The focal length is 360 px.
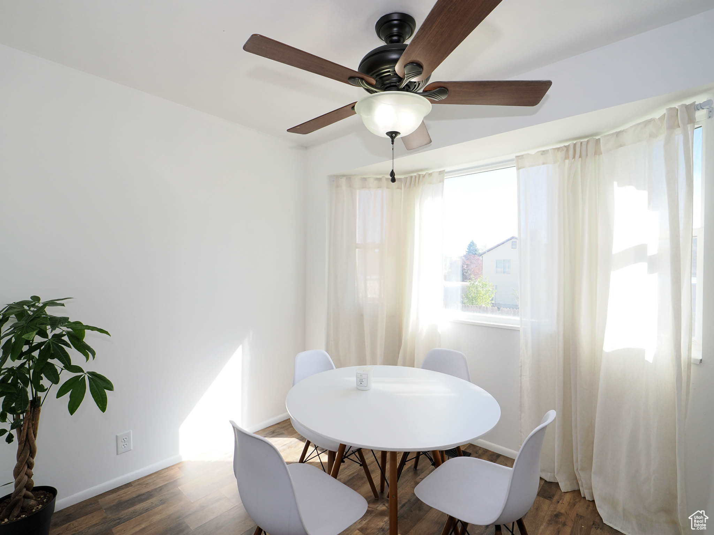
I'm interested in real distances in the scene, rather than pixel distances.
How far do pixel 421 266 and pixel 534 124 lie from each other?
1.38m

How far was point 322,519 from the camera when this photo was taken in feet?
4.60

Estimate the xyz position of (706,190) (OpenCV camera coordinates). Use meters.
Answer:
(1.86, -0.41, 1.90)

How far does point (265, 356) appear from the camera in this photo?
329 cm

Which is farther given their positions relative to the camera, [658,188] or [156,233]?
[156,233]

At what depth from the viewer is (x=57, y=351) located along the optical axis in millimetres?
1680

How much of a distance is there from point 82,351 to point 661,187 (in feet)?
10.3

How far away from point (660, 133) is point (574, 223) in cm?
65

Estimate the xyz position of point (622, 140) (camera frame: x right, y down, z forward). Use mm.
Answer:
(1593, -760, 2148)

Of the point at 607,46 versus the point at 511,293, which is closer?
the point at 607,46

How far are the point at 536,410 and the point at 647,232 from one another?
53.1 inches

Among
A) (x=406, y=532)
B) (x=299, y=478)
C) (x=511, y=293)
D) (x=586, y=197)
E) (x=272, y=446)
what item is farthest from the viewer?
(x=511, y=293)

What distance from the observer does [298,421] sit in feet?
5.22

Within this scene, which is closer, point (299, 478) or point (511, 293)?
point (299, 478)

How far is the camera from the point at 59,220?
214 centimetres

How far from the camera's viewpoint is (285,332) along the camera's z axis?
3479 millimetres

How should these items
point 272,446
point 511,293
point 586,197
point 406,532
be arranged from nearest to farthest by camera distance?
1. point 272,446
2. point 406,532
3. point 586,197
4. point 511,293

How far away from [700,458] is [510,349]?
113cm

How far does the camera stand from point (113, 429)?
2.36m

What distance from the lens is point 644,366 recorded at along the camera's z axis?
2.02 m

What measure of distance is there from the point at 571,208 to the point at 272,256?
2.44 metres

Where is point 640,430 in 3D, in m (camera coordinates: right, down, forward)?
(1.58, 0.91, 1.99)

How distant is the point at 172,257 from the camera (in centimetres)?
264
